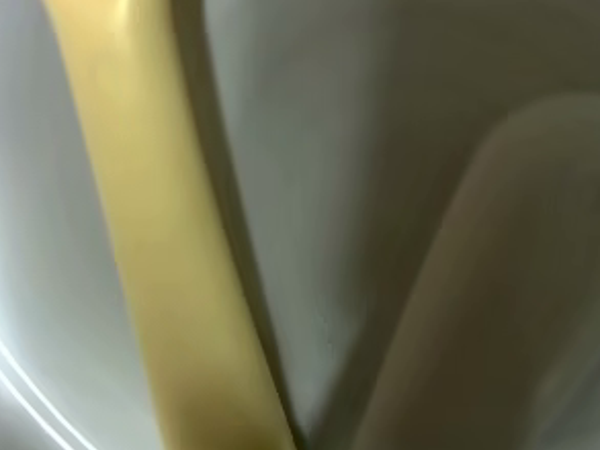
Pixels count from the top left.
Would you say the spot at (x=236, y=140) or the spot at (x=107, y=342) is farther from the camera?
That's the spot at (x=107, y=342).
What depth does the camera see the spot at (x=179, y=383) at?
Estimated at 96 mm.
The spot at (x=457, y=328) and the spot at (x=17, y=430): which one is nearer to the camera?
The spot at (x=457, y=328).
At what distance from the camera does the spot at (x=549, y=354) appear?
79 mm.
